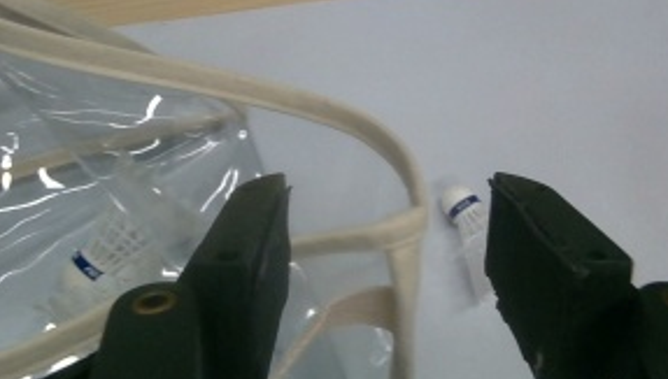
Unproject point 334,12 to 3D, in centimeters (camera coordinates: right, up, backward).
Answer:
(0.0, 14.4, -40.9)

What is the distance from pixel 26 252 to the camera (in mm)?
286

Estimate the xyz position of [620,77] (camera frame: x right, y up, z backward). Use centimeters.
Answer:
(28.0, 10.9, -48.7)

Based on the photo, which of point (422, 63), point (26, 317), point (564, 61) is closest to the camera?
point (26, 317)

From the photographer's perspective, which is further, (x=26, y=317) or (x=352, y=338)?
(x=352, y=338)

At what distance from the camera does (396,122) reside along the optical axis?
0.391 meters

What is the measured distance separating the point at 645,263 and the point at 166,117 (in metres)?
0.393

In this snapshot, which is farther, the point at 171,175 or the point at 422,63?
the point at 422,63

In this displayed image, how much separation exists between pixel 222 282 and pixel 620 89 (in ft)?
1.690

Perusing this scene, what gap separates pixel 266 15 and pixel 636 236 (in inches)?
14.00

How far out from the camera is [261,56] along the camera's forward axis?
375 mm

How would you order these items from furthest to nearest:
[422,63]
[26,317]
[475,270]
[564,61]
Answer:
[564,61]
[422,63]
[475,270]
[26,317]

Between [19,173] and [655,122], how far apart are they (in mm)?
530

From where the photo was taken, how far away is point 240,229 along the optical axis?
0.082m

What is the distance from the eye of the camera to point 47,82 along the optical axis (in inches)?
12.60

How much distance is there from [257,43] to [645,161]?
363 mm

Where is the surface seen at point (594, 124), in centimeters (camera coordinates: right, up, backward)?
(23.8, 5.9, -45.5)

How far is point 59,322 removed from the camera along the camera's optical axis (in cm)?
27.9

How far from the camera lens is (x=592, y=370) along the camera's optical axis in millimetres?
75

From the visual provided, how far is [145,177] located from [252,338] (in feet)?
0.876

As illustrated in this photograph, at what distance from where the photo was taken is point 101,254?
29.7cm

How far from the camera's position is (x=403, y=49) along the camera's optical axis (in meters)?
0.417

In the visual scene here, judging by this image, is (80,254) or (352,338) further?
(352,338)
